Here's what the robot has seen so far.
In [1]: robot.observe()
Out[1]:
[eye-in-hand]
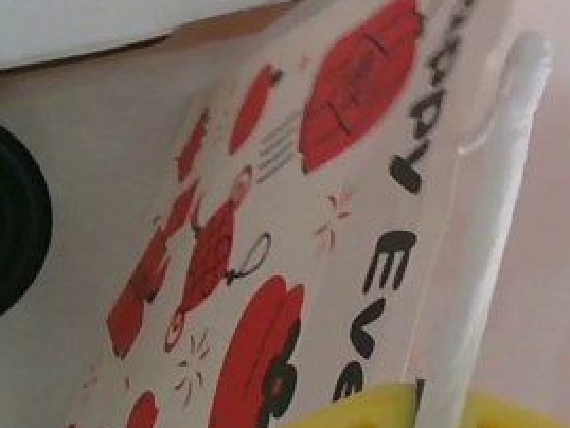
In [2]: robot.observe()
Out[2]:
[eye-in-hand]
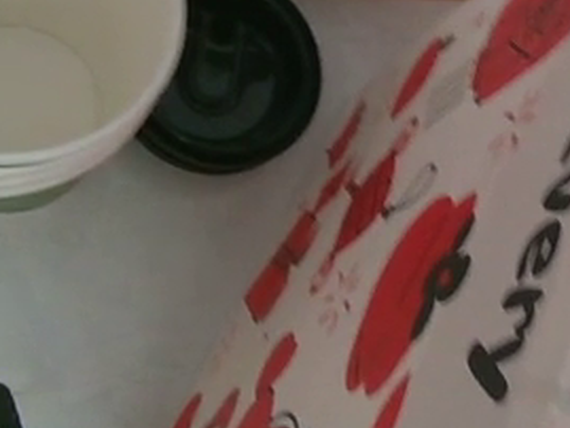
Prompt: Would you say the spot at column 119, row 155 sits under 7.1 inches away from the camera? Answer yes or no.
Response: No

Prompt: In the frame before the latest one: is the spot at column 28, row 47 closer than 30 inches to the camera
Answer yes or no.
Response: Yes

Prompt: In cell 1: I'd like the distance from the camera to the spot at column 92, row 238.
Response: About 15.5 inches

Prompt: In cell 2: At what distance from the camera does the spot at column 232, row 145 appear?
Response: About 14.2 inches

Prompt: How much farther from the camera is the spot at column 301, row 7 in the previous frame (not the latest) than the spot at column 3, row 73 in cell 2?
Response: 4.7 inches

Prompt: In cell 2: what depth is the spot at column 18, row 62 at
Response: About 12.6 inches

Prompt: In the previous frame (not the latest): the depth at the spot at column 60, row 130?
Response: About 15.4 inches

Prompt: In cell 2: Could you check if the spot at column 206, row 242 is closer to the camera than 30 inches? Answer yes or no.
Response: Yes

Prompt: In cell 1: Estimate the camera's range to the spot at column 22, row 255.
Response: About 13.9 inches

